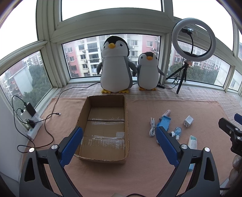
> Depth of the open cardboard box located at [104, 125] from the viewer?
About 13.7 inches
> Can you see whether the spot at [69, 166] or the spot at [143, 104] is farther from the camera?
The spot at [143, 104]
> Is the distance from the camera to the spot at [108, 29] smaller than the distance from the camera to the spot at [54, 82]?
Yes
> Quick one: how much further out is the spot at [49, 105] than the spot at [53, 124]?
About 3.9 inches
